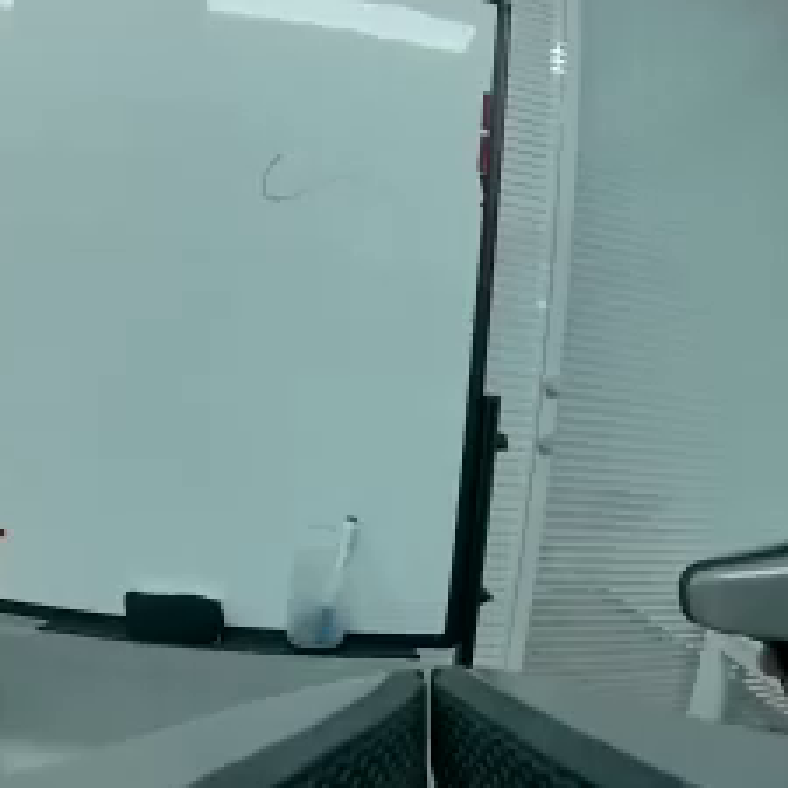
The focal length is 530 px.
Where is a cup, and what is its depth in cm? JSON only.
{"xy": [330, 579], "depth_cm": 62.2}
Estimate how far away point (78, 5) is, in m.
0.52
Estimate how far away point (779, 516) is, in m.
1.06
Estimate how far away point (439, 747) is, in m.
0.10
